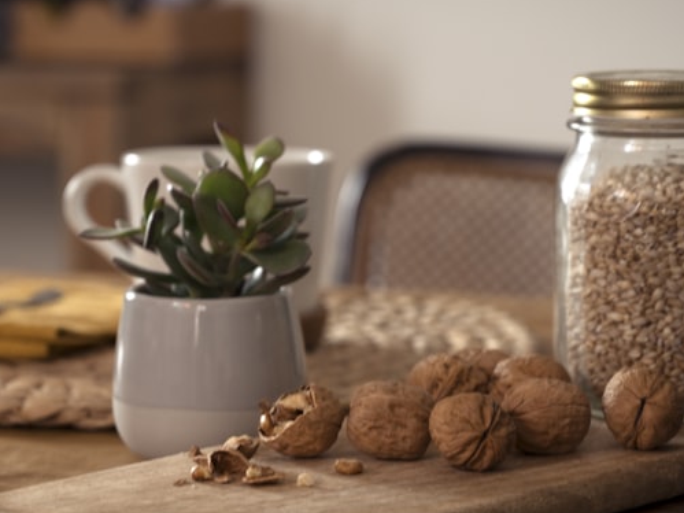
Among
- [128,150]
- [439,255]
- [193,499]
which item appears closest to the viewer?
[193,499]

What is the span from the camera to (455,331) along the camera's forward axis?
124 centimetres

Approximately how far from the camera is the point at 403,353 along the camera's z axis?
1175 millimetres

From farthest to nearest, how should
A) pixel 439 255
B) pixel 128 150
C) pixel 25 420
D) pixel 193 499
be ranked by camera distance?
pixel 128 150 → pixel 439 255 → pixel 25 420 → pixel 193 499

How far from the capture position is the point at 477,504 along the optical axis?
0.76 m

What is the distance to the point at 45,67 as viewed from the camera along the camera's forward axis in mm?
2816

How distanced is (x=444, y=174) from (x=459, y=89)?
1.12 metres

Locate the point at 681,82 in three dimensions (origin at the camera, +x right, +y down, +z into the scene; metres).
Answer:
(0.19, -0.09, 0.91)

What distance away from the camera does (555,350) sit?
983 mm

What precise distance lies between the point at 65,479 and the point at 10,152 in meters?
2.02

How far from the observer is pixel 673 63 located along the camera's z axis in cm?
276

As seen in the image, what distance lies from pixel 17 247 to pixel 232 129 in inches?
25.2

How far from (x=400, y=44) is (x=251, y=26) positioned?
29cm

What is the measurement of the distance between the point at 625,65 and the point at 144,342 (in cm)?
205

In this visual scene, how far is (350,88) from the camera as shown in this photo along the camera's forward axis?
9.91ft

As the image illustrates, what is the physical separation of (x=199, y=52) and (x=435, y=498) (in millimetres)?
2191

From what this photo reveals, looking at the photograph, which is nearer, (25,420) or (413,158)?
(25,420)

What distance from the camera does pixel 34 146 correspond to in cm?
275

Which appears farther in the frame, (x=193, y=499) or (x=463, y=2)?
(x=463, y=2)

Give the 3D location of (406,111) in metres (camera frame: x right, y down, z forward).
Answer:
(0.12, -0.26, 2.99)

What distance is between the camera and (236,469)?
81 cm

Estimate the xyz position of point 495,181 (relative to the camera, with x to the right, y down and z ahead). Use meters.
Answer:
(0.17, -0.08, 1.84)

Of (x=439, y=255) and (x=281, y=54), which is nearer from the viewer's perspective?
(x=439, y=255)
